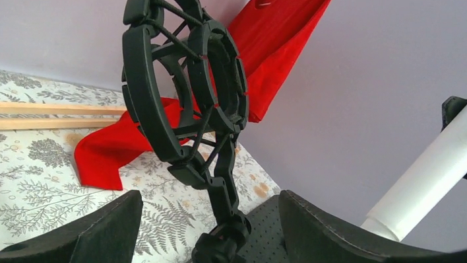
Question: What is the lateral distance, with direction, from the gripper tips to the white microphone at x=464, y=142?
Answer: 20.1 centimeters right or so.

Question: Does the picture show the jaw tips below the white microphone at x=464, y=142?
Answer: Yes.

